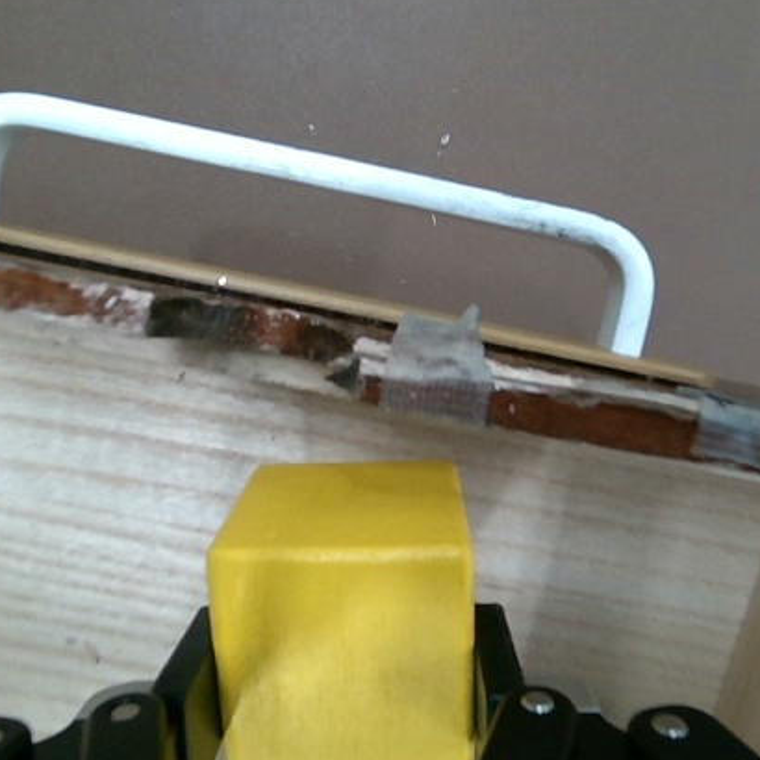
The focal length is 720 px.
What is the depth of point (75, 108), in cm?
15.7
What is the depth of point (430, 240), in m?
0.308
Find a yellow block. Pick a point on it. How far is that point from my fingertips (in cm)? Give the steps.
Where the fingertips would meet: at (350, 638), depth: about 16.4 cm
Yellow block: at (342, 568), depth: about 13.4 cm
Forward = object depth - fingertip depth = 13.4 - 16.4 = -3.0 cm
Right of the fingertips: about 0.0 cm
Down from the fingertips: about -2.4 cm
Distance = sqrt(forward^2 + right^2 + down^2) = sqrt((-3.0)^2 + 0.0^2 + (-2.4)^2) = 3.8 cm
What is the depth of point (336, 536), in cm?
13.9
